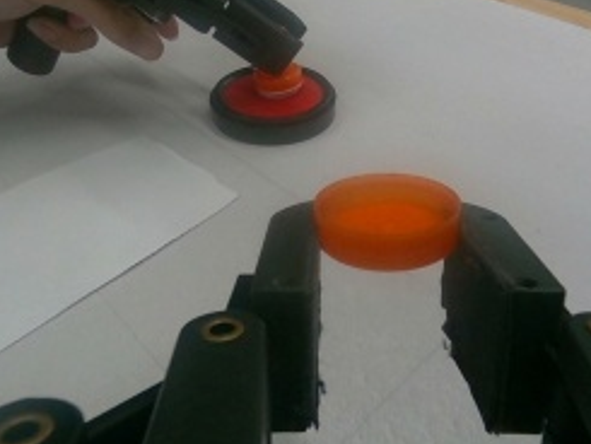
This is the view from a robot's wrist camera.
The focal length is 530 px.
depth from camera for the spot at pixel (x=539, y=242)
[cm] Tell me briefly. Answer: I'd estimate 21.3 centimetres.
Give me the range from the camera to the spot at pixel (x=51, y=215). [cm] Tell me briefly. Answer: I'd estimate 23.6 centimetres.
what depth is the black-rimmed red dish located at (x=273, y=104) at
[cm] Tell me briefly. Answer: Estimated at 27.9 centimetres.
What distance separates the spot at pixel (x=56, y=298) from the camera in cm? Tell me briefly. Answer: That's 20.1 centimetres.
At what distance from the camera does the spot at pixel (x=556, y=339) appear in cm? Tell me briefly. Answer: Maybe 6.9 centimetres.
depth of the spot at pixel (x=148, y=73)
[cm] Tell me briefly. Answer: 33.4 centimetres.
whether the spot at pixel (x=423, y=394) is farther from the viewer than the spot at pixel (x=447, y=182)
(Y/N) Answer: N
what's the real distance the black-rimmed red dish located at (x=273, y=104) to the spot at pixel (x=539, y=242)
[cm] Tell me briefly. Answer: About 14.9 centimetres.
